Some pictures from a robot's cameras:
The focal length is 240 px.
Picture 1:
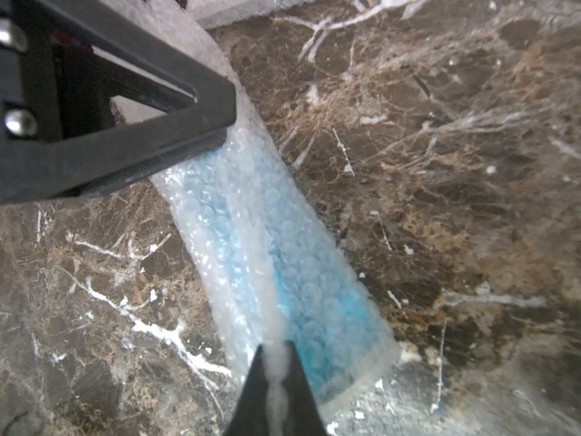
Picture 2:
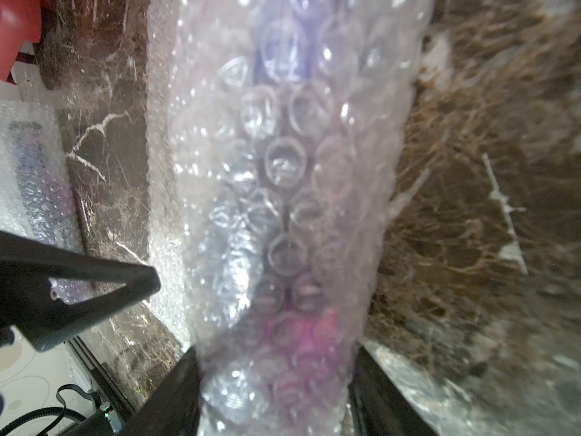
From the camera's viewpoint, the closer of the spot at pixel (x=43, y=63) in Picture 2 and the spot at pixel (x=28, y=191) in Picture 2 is the spot at pixel (x=28, y=191) in Picture 2.
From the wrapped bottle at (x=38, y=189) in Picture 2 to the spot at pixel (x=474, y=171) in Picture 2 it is 0.377 metres.
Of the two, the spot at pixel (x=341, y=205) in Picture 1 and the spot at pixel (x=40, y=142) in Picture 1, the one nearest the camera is the spot at pixel (x=40, y=142) in Picture 1.
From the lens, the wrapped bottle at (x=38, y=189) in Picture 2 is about 0.251 metres away.
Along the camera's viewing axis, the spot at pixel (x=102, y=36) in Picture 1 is 0.071 metres out.
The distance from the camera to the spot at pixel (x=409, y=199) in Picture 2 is 0.090 metres.
